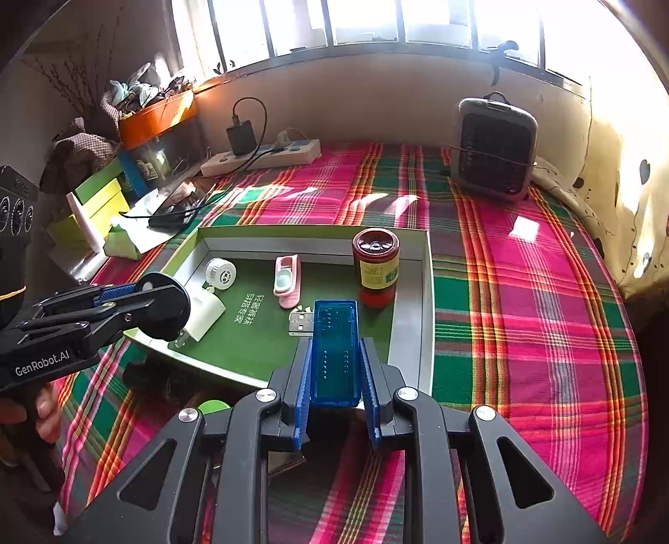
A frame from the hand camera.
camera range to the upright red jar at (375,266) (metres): 0.16
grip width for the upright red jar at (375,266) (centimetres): 3
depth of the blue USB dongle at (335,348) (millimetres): 120
